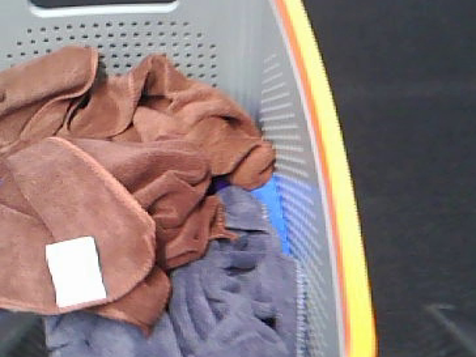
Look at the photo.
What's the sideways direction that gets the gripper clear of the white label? right
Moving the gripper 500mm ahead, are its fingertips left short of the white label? no
